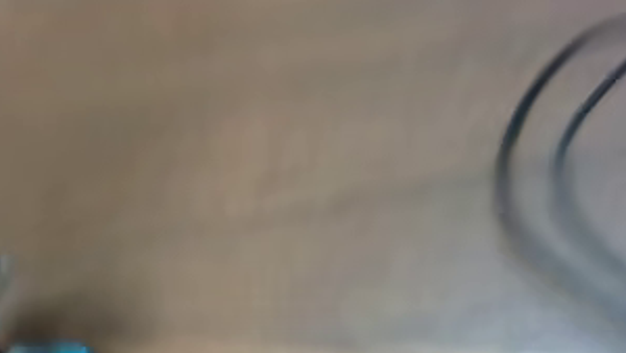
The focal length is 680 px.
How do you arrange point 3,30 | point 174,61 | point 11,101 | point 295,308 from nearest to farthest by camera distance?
point 295,308 → point 174,61 → point 11,101 → point 3,30

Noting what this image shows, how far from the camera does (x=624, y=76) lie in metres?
0.42

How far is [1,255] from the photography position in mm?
500

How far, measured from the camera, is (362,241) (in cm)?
41.1

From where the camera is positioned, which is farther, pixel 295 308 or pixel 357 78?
pixel 357 78

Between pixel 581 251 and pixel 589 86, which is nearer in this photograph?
pixel 581 251

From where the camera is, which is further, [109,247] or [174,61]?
[174,61]

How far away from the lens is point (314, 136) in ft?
1.52

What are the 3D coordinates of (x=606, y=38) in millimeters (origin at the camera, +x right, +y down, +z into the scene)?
(167, -78, 434)

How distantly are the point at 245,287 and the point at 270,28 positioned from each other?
0.21 metres

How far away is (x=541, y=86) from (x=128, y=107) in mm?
301

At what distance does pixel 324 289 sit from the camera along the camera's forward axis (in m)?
0.40

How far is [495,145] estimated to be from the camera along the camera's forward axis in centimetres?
41.9

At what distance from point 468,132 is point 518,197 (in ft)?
0.18

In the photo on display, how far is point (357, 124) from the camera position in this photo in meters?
0.46

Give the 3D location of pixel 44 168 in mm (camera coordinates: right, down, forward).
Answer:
(-220, -8, 534)

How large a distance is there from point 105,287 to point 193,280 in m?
0.07

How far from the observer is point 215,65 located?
0.53 m

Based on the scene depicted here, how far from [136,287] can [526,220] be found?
245mm

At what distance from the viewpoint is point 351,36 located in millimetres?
500

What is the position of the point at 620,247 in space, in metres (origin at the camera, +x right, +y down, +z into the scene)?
(0.153, 0.037, 0.365)

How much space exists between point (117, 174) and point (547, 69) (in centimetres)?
29.9

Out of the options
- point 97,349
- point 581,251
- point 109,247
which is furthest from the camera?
point 109,247
